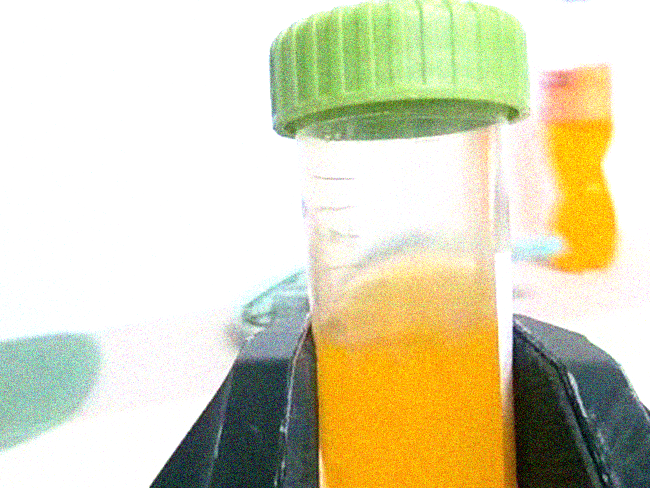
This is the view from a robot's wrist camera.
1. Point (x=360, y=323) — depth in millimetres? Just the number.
88
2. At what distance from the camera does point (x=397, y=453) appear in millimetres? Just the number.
87
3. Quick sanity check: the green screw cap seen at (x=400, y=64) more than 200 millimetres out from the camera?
nope
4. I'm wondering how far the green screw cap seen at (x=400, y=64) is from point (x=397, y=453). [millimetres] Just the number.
47
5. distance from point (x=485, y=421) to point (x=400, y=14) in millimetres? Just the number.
51
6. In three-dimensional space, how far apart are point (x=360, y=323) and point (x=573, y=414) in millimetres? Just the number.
28
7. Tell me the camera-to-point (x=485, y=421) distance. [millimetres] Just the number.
88
